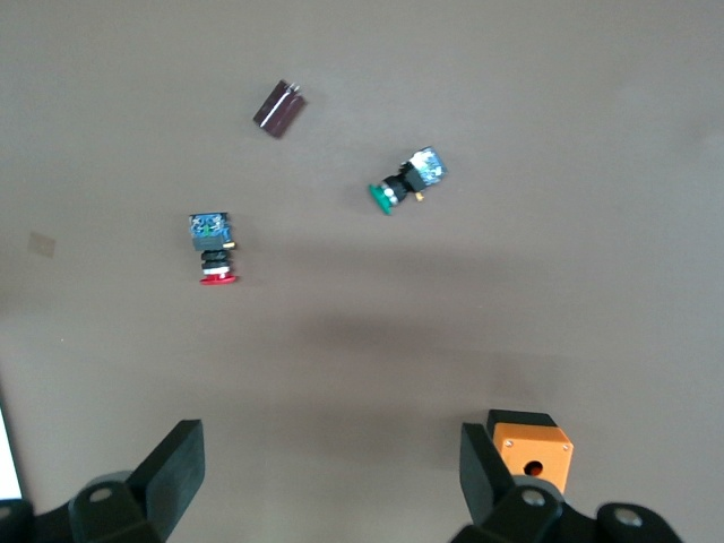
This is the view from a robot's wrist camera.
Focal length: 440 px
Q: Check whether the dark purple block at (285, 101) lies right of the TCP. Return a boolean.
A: false
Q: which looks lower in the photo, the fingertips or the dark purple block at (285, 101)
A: the fingertips
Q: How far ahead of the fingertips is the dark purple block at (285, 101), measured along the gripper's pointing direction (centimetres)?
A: 30.4 centimetres
